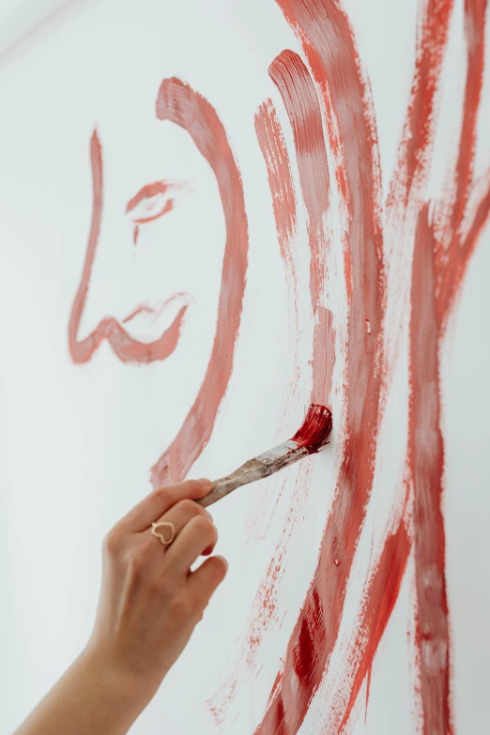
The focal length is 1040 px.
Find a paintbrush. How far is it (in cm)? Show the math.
Location: (278, 454)
Endpoints: (199, 504), (330, 420)
Size in pixels = √((330 - 199)² + (504 - 420)²) = 156 px
Real size ≈ 10.5 cm
Distance = focal length × real size / size in pixels = 1040 × 10.5 / 156 = 70.0 cm
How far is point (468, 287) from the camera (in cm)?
64.2
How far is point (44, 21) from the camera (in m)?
0.980
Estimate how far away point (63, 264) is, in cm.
96.2
